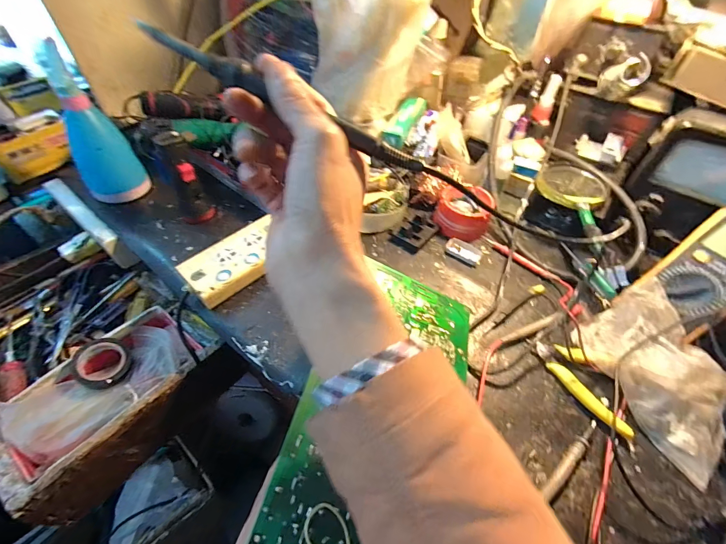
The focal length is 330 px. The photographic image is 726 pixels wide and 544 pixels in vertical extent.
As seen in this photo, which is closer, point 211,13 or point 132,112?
point 132,112

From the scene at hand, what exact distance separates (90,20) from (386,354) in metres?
0.677

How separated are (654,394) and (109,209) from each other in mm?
762

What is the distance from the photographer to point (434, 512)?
0.482ft

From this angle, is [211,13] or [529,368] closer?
[529,368]

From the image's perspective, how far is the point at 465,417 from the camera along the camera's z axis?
166 millimetres

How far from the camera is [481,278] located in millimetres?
472

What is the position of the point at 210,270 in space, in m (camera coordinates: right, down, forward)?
(-0.192, -0.002, 0.422)

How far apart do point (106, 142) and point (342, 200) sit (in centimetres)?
51.4

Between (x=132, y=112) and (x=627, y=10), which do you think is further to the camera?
(x=132, y=112)

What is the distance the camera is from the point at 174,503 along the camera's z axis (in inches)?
29.34

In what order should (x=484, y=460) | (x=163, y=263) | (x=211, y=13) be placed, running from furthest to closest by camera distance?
(x=211, y=13)
(x=163, y=263)
(x=484, y=460)

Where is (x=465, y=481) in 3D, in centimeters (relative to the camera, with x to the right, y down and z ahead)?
(4.6, 9.5, 15.1)

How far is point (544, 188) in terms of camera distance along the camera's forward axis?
1.655 feet

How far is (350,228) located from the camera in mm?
190

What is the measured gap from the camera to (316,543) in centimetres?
22.6

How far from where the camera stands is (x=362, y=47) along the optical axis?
491mm

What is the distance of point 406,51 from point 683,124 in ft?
1.284

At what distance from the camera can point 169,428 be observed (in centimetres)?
45.9

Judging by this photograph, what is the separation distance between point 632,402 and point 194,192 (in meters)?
0.599

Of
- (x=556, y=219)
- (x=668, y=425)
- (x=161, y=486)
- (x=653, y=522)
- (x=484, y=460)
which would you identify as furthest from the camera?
(x=161, y=486)

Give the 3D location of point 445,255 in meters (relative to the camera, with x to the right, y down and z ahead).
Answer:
(0.122, -0.024, 0.496)

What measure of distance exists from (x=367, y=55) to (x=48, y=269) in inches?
24.04
